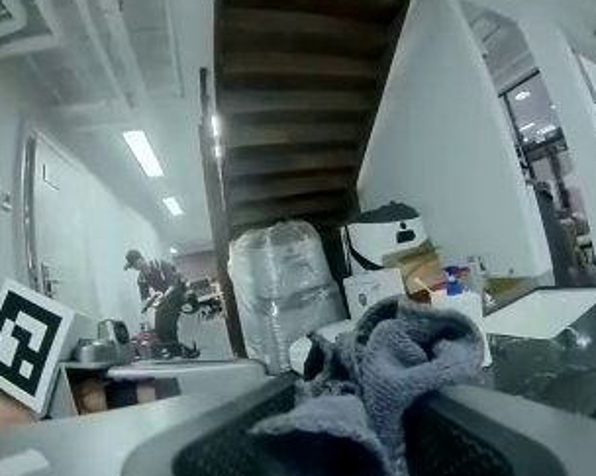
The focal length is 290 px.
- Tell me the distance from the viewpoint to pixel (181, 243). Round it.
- Pixel (181, 243) is at a depth of 504 centimeters.
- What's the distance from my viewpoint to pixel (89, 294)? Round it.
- Pixel (89, 294) has a depth from the camera of 233 centimeters.
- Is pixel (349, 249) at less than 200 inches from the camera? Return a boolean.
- true
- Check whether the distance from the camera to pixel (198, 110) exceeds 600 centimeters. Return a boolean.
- false
